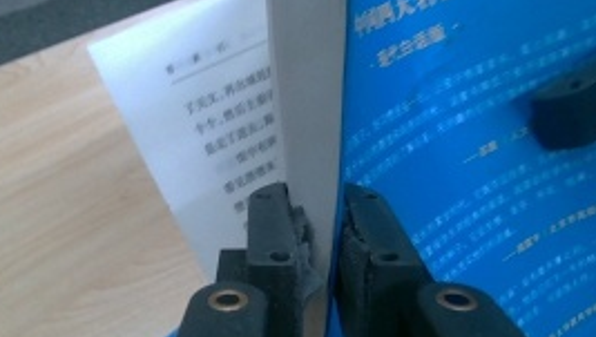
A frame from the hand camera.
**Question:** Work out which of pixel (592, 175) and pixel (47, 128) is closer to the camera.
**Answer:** pixel (592, 175)

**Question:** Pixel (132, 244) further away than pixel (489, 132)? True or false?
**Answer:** true

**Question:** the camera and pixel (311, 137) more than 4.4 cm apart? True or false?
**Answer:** true

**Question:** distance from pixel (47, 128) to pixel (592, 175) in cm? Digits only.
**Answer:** 37.1

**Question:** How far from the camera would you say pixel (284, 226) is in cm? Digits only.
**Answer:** 9.0

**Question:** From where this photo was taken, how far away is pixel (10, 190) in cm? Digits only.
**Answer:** 34.0

